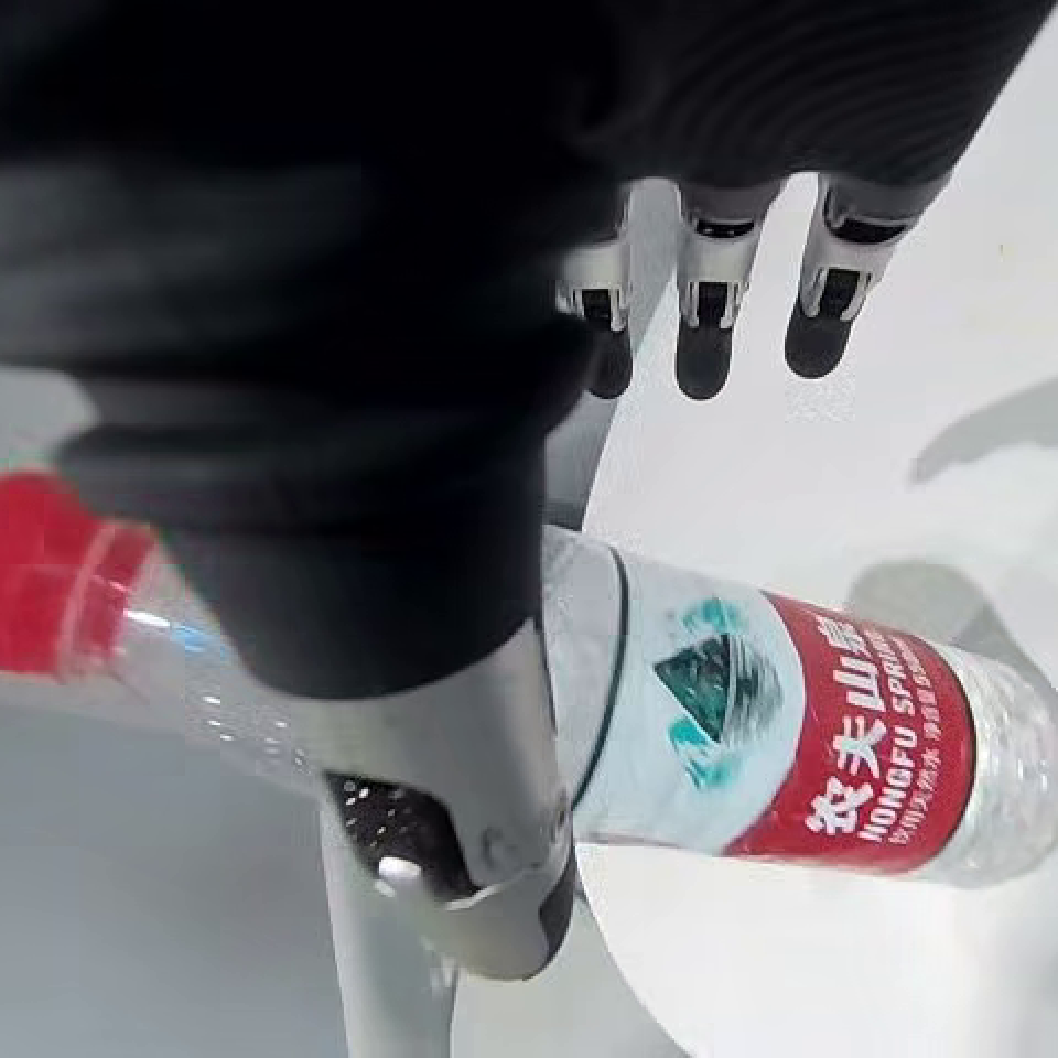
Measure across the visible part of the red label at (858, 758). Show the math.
Real size ≈ 5.1 cm
Edges: (842, 865), (879, 628)
Size in the image = √((879 − 842)² + (865 − 628)²) = 240 px
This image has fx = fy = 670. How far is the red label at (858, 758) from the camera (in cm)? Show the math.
Depth = focal length × real size / size in the image = 670 × 5.1 / 240 = 14.2 cm
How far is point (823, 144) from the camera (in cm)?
6.0
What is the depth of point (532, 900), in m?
0.083
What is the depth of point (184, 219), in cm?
4.2
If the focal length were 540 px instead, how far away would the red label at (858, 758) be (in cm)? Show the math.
Depth = focal length × real size / size in the image = 540 × 5.1 / 240 = 11.5 cm
